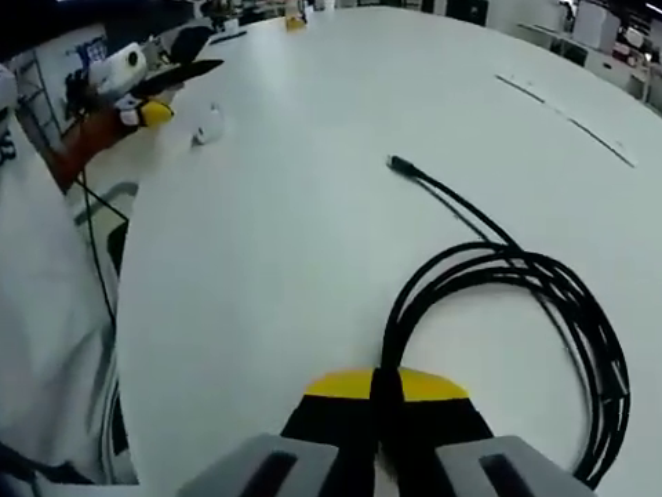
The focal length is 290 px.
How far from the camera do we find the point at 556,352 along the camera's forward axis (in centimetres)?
12.2

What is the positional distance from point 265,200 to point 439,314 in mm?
157

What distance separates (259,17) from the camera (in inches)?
170.72

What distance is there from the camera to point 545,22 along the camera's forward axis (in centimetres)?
147.7

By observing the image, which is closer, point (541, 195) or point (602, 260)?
point (602, 260)

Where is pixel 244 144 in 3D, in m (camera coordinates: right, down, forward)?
(-0.098, -0.112, 0.298)

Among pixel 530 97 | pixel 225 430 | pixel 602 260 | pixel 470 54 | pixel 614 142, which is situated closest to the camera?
pixel 225 430

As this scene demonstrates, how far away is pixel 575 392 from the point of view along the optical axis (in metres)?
0.103

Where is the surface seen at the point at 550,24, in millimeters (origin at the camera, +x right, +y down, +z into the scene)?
(1823, -2046, 1432)

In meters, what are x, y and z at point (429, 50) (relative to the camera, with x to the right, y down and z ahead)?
(0.203, -0.453, 0.523)

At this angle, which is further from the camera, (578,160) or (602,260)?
(578,160)

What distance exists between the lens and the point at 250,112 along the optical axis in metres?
0.354

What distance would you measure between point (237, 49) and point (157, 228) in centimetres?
82.9

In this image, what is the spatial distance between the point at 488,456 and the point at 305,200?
0.203 meters

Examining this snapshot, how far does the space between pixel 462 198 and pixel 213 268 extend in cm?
18.7

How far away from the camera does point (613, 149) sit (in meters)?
0.243

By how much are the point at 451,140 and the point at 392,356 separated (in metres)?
0.229

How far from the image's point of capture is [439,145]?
0.255 metres

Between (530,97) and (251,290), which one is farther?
(530,97)

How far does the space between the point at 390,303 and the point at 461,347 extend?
0.047m

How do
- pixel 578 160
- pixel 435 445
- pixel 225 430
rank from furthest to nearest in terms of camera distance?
1. pixel 578 160
2. pixel 225 430
3. pixel 435 445

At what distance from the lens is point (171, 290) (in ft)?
0.611

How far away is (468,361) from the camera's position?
0.132 meters
